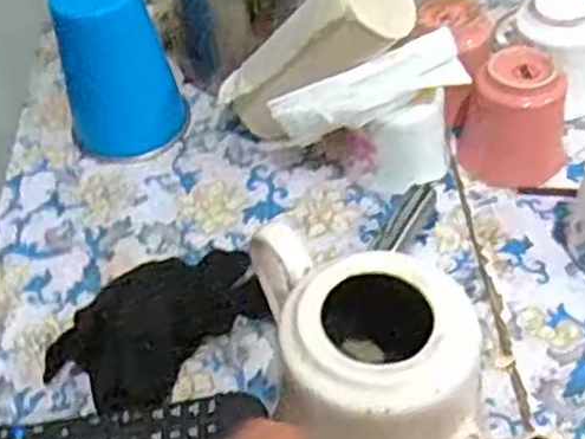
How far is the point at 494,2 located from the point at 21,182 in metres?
0.388

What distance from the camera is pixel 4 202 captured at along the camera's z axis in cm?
54.6

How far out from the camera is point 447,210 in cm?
50.3

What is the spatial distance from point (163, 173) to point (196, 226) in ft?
0.188

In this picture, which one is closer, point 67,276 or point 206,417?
point 206,417

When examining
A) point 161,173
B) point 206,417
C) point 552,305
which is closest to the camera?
point 206,417

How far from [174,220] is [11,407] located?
0.150 meters

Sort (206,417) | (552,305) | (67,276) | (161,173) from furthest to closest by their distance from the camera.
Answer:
1. (161,173)
2. (67,276)
3. (552,305)
4. (206,417)

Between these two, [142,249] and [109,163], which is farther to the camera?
[109,163]

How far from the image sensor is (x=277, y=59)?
0.504 meters

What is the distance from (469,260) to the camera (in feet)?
1.557

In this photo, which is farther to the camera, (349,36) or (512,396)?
(349,36)

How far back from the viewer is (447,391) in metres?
0.313

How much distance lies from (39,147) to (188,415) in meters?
0.264

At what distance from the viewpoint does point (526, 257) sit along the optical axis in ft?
1.549

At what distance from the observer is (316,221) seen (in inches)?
19.94

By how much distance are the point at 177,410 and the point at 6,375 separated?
0.108 metres

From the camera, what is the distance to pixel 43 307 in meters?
0.479

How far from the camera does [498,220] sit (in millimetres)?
493

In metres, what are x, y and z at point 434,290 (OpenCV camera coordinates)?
(0.059, 0.029, 0.338)

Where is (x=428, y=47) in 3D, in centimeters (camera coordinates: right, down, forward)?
(7.7, -9.7, 46.9)

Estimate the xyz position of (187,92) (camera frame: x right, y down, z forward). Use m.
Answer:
(-0.077, -0.093, 0.609)

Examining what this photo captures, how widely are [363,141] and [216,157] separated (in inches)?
4.20
